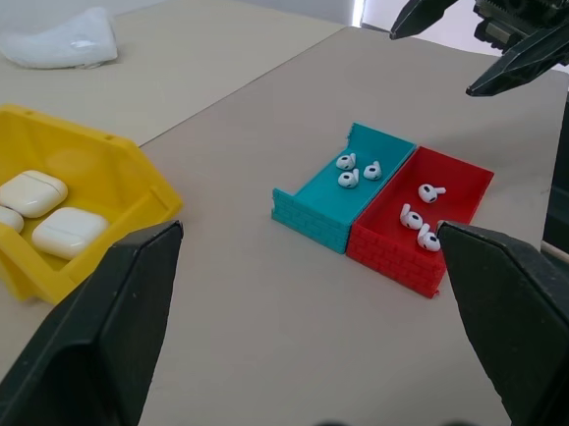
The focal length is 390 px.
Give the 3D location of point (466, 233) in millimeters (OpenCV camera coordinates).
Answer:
(42, 5, 90)

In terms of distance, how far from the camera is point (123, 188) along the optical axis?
0.30 m

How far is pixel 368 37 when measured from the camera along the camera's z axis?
716 mm

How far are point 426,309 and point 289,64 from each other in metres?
0.46

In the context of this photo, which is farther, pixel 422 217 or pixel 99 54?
pixel 99 54

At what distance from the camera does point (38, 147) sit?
319mm

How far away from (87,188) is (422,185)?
294 millimetres

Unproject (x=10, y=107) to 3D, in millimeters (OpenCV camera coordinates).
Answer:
(-228, -88, 312)

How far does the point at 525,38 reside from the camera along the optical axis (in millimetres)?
238

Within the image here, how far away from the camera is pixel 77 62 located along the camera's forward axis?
54.9 cm

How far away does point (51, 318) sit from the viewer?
6.2cm

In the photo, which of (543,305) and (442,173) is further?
(442,173)

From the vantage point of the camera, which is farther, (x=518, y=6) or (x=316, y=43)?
(x=316, y=43)

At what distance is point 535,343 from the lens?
67mm

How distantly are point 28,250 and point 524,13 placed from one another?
0.35 meters

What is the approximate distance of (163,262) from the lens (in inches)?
3.37

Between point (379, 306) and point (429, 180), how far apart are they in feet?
0.52

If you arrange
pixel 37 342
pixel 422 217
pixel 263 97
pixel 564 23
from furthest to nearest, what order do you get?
pixel 263 97 > pixel 422 217 > pixel 564 23 > pixel 37 342

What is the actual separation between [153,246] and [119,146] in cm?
23.0

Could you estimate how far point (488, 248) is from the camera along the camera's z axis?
8.1 cm

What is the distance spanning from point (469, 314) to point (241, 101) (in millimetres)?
456

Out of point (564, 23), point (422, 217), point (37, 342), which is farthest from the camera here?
point (422, 217)

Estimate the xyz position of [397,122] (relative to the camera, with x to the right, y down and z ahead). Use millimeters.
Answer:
(139, -112, 479)
